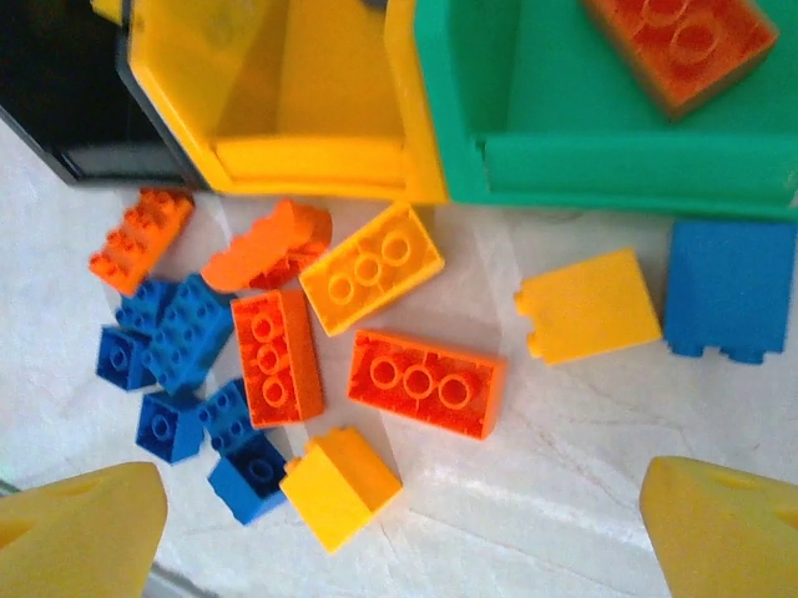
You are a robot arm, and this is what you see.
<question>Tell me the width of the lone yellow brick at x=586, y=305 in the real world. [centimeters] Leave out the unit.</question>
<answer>3.9</answer>
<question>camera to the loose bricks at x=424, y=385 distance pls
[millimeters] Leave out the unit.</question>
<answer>209</answer>
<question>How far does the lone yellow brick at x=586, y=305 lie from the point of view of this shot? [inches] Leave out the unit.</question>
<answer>6.5</answer>
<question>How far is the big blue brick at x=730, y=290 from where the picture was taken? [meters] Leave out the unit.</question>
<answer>0.146</answer>
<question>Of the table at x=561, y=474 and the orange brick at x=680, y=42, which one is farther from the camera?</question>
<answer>table</answer>
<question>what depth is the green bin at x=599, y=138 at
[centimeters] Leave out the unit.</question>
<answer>14.8</answer>
